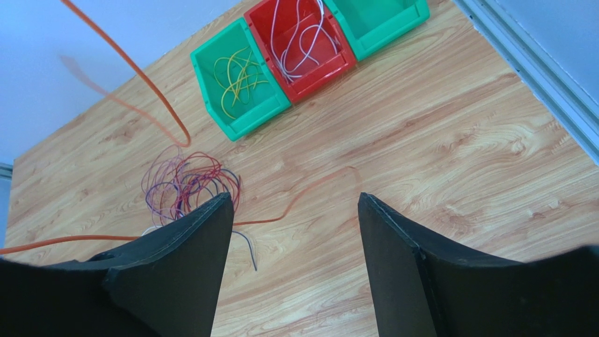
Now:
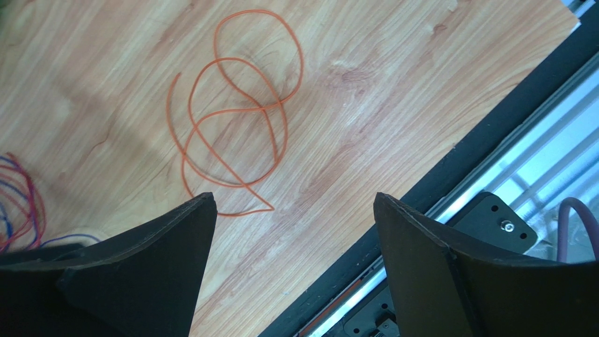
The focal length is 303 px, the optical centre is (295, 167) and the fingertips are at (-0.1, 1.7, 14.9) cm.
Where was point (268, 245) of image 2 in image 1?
[346, 309]
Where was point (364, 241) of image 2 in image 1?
out of view
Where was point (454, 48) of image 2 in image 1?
[548, 234]
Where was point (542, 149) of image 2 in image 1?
out of view
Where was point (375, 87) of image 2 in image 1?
[473, 234]
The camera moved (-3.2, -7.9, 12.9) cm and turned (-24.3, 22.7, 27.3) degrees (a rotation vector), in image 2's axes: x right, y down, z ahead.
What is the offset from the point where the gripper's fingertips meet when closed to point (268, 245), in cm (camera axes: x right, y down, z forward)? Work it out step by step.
In image 1: (346, 309)
Lens distortion: small
With the camera's turn undone = (346, 309) rotated by (24.3, -22.7, -27.3) degrees = (253, 166)
Shift in y = 166 − 245 = -79 px
Pixels from centre = 166 − 167 = -1 px
Depth = (focal length × move down − pixels from centre × move ahead) / shift = (303 × (-7.9) − (-1) × 12.9) / (-79) = (-2393.7 − (-12.9)) / (-79) = -2380.8 / (-79) = 30.1 cm
Right of the camera = (x − centre x) × depth / focal length = (268 − 295) × 30.1 / 303 = -2.7 cm
Down from the camera = (y − centre y) × depth / focal length = (245 − 167) × 30.1 / 303 = 7.7 cm
Offset = (right, down, depth) − fingertips = (-2.7, 7.7, 30.1) − (-0.1, 1.7, 14.9) = (-2.6, 6.0, 15.2) cm
Would closing now pinch that exact spot? no
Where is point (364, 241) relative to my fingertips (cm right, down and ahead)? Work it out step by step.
In image 1: out of view, so can't triangulate
Depth by eye ≈ 30.0 cm
Right of the camera = (x − centre x) × depth / focal length = (364 − 295) × 30.0 / 303 = 6.8 cm
Down from the camera = (y − centre y) × depth / focal length = (241 − 167) × 30.0 / 303 = 7.3 cm
Offset = (right, down, depth) − fingertips = (6.8, 7.3, 30.0) − (-0.1, 1.7, 14.9) = (6.9, 5.6, 15.1) cm
Would closing now pinch that exact spot? no
